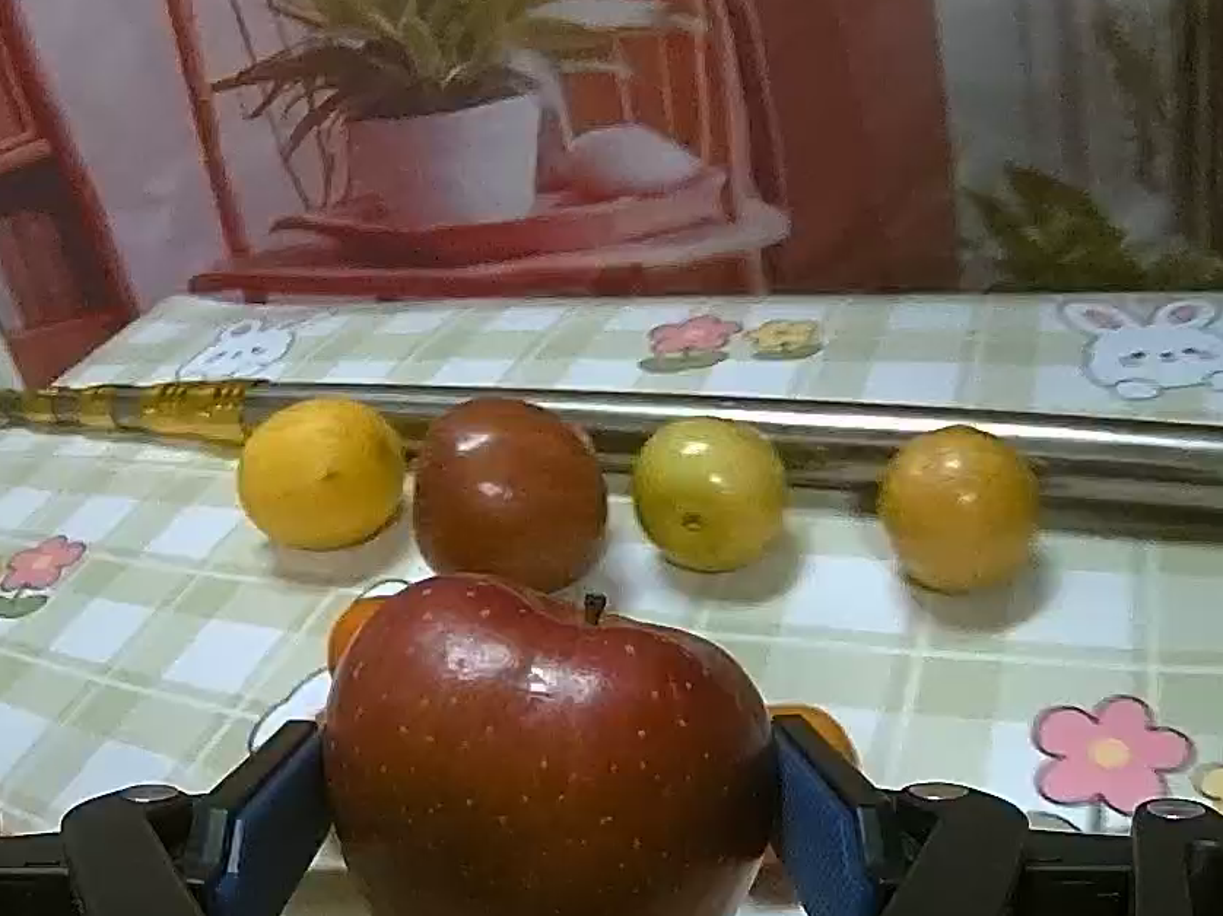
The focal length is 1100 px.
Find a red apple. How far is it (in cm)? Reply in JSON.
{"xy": [549, 802], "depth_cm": 11.3}
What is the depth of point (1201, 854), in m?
0.076
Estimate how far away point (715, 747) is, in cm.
11.8
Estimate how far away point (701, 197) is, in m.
0.684
